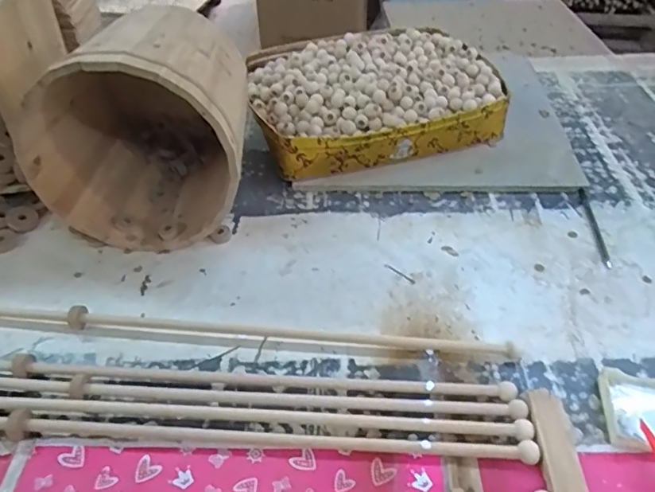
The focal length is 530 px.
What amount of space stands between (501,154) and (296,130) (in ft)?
0.957

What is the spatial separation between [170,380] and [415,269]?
290mm

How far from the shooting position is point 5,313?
1.863 feet

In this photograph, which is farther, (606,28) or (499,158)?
(606,28)

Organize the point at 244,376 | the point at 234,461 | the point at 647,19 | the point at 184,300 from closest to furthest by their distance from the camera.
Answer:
the point at 234,461, the point at 244,376, the point at 184,300, the point at 647,19

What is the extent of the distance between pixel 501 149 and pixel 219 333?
1.550 feet

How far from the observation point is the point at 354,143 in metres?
0.682

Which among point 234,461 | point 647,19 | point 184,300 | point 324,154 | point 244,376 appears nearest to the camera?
point 234,461

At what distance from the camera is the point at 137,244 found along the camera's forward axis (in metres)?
0.635

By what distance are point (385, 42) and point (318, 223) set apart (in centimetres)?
35.7

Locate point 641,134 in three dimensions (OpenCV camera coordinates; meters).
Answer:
(0.471, -0.167, 0.786)

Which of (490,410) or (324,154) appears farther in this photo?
(324,154)

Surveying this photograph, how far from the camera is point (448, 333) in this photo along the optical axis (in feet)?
1.796

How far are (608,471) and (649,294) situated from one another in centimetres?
22.0

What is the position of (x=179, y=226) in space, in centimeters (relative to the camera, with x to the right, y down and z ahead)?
(-18.1, -2.4, 64.0)

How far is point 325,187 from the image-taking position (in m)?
0.707

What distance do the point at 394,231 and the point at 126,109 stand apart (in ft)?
1.493

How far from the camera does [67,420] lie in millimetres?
474

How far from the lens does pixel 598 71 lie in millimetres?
906

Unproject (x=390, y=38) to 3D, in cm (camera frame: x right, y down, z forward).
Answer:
(10.3, -33.7, 85.6)

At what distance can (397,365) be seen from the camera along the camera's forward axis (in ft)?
1.698

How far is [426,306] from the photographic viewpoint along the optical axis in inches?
22.49

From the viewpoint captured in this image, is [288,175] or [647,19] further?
[647,19]
